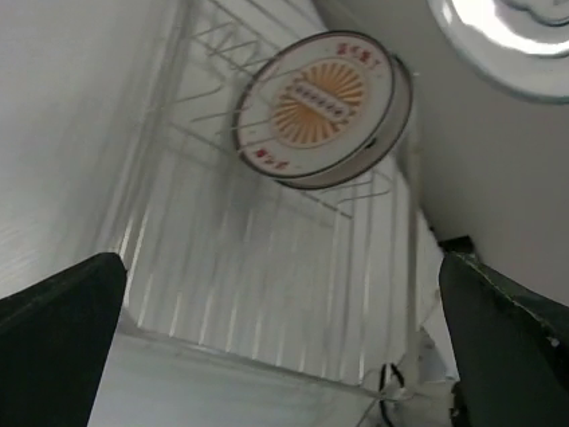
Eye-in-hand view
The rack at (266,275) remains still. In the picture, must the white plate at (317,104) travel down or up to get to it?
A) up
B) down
B)
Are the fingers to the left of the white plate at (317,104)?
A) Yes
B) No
A)
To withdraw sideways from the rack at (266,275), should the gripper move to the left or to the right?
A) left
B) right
B)
